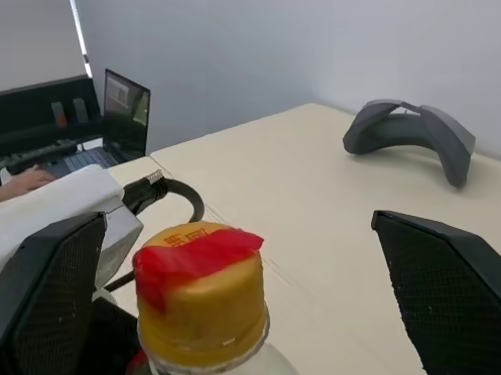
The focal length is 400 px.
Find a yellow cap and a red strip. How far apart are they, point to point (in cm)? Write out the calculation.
Yellow cap: at (210, 322), depth ≈ 7.9 cm
Red strip: at (162, 267), depth ≈ 8.1 cm
Difference across the image ≈ 1.4 cm
Depth difference = 8.1 - 7.9 = 0.2 cm
Distance = √(difference across the image² + depth difference²) = √(1.4² + 0.2²) = 1.4 cm
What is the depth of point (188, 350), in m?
0.08
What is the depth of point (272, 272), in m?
0.41
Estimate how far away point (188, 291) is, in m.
0.08
